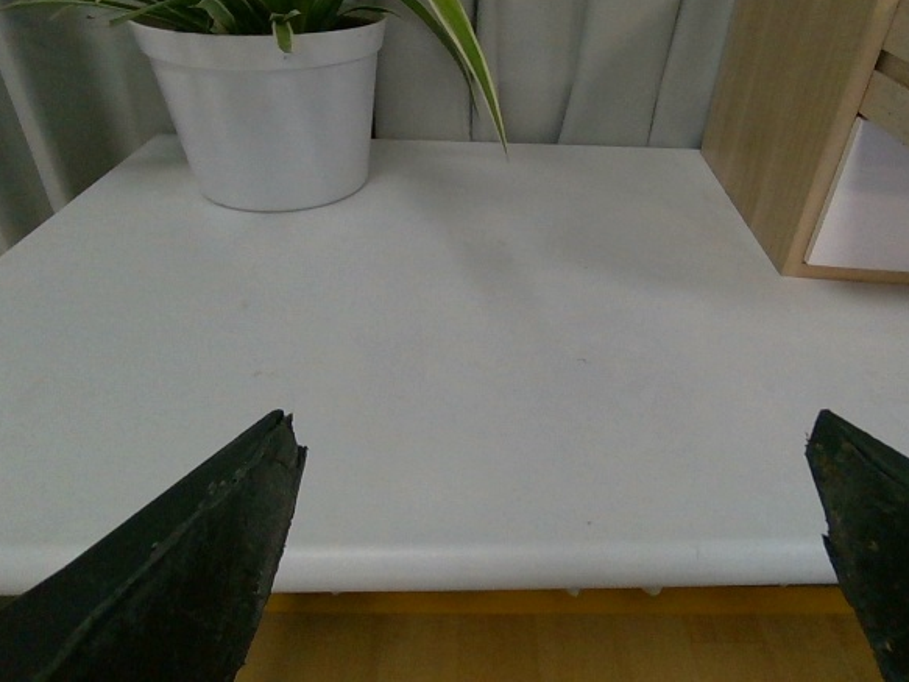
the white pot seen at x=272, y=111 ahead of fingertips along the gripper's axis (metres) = 0.364
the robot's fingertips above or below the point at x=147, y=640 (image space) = above
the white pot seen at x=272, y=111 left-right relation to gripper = left
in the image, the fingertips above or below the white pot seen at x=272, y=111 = below
